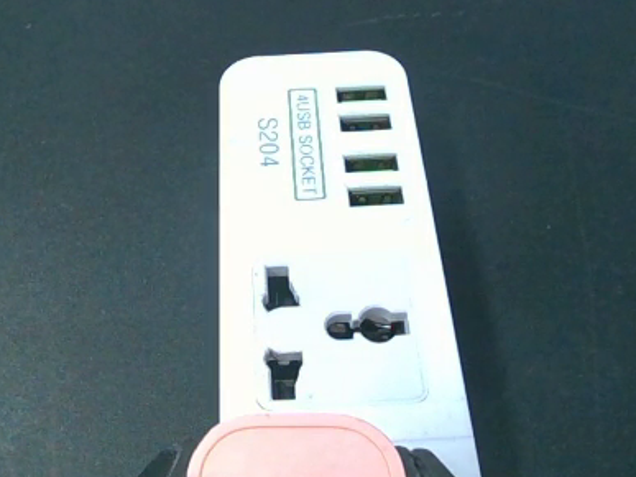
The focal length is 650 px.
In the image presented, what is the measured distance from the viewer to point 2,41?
0.220 metres

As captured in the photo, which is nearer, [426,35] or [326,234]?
[326,234]

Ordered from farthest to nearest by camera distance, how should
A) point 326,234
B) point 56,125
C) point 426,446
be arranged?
point 56,125, point 326,234, point 426,446

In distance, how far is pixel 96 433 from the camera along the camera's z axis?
0.153m

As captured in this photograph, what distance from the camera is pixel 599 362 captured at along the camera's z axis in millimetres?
165

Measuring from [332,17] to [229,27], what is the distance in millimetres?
36

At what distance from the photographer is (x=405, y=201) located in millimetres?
152

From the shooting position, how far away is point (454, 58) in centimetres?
21.5

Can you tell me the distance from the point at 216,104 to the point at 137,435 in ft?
0.343

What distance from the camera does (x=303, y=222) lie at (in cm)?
14.9

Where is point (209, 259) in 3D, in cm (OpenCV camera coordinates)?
(-3.0, 0.6, 17.8)

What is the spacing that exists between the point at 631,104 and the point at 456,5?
0.216ft

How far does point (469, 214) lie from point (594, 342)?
0.047 metres

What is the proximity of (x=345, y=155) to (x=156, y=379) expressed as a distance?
0.240 feet

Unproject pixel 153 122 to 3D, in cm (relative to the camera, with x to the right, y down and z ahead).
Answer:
(-5.2, -3.6, 20.2)

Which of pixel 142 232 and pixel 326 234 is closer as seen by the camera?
pixel 326 234

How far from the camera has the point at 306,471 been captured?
3.27 inches

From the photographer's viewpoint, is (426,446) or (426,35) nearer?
(426,446)

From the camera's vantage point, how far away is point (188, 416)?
0.156m

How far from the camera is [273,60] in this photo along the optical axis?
0.171 meters

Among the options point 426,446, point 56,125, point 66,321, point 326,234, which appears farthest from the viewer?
point 56,125

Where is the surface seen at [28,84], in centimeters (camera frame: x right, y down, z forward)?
(-9.6, -5.1, 21.0)

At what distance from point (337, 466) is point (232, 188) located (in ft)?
0.276
